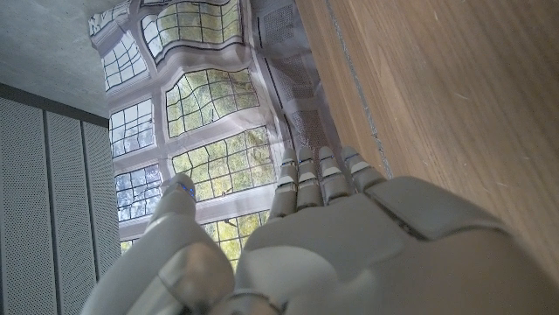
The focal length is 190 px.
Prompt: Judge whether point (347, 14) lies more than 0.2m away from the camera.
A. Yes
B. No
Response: A

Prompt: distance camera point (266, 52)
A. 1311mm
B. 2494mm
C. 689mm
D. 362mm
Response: C

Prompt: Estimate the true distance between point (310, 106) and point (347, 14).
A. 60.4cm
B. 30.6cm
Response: B

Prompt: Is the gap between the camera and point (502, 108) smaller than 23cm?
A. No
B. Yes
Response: B

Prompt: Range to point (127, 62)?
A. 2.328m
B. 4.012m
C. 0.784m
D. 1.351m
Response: C

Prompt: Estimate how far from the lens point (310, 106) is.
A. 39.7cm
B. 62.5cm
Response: B

